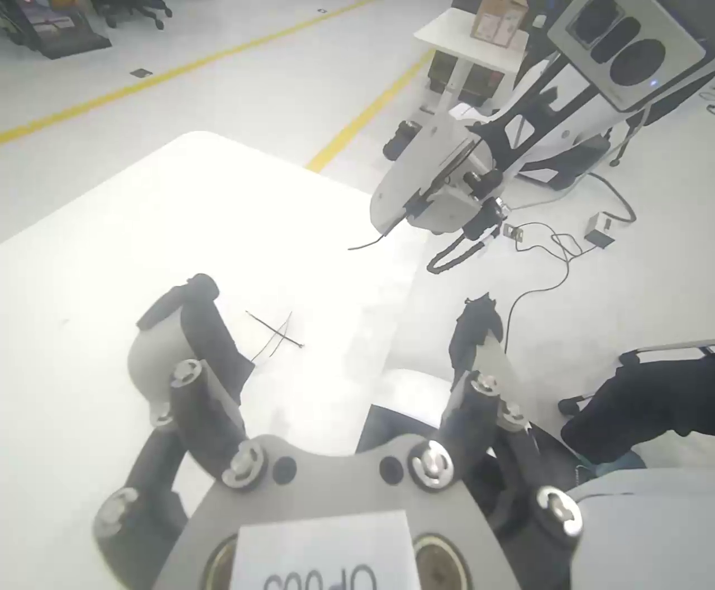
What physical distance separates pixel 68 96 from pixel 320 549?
278.8cm

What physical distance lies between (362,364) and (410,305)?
920 millimetres

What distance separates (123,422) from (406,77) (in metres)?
3.536

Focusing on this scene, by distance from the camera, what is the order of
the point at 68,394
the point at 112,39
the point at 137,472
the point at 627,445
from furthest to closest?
the point at 112,39 → the point at 627,445 → the point at 68,394 → the point at 137,472

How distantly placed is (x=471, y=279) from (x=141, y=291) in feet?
4.649

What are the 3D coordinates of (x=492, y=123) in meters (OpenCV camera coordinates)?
(0.105, -0.119, 0.176)

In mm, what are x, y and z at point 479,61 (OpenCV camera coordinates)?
(732, -1251, 1347)

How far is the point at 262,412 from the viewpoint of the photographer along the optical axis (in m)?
0.309

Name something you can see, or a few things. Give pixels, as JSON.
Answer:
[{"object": "zip tie", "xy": [280, 334]}, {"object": "thin black strand", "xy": [372, 241]}]

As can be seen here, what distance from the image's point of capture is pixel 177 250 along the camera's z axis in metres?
0.410

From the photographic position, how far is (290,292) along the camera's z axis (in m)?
0.400

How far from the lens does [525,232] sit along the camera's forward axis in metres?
1.623

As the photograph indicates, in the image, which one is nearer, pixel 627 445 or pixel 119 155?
pixel 627 445

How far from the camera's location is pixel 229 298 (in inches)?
14.97

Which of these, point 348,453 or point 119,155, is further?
point 119,155

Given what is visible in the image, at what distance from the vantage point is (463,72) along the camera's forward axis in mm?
1534

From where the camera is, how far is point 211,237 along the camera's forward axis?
433 mm

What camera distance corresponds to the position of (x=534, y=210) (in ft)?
5.737
